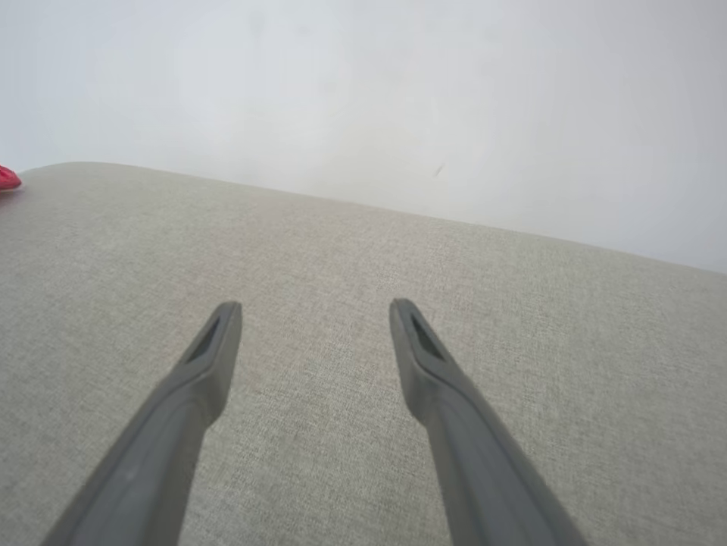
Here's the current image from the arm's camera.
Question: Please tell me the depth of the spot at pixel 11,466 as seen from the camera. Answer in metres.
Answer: 0.139 m.

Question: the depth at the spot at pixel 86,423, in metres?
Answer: I'd estimate 0.156 m.

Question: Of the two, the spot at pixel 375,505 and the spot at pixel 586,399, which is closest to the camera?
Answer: It looks like the spot at pixel 375,505 is nearer.

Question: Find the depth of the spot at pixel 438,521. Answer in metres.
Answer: 0.131 m or so.

